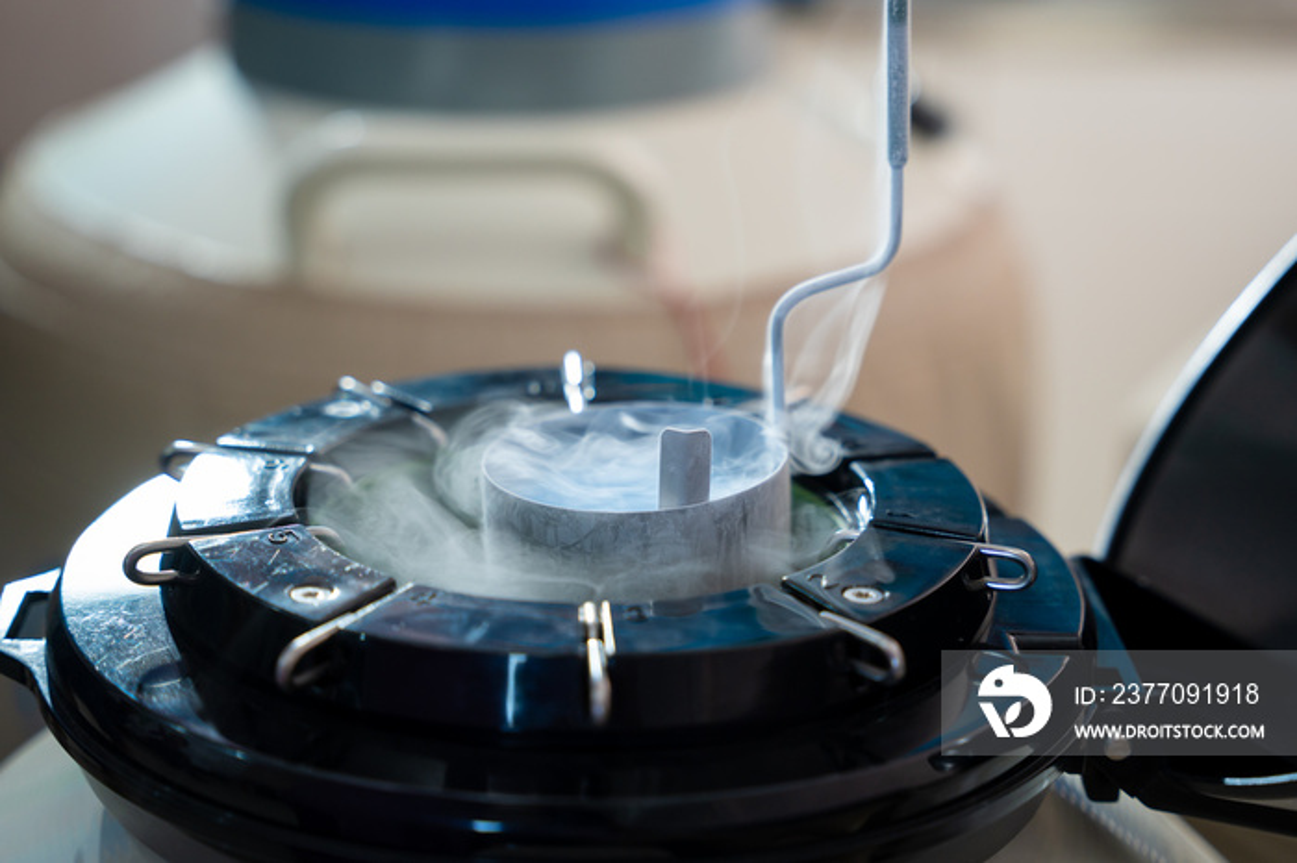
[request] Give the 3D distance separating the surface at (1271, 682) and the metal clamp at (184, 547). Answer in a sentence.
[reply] The vector from the surface at (1271, 682) to the metal clamp at (184, 547) has a length of 11 inches.
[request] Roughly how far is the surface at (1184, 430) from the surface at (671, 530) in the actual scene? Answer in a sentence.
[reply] Between the surface at (1184, 430) and the surface at (671, 530), the distance is 8 inches.
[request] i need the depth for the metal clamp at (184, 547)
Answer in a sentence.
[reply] The camera is separated from the metal clamp at (184, 547) by 20 inches.
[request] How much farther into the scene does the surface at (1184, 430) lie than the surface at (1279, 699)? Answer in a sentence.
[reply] Seen from the camera, the surface at (1184, 430) lies further off than the surface at (1279, 699) by about 4 inches.
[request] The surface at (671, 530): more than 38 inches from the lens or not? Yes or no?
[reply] No.
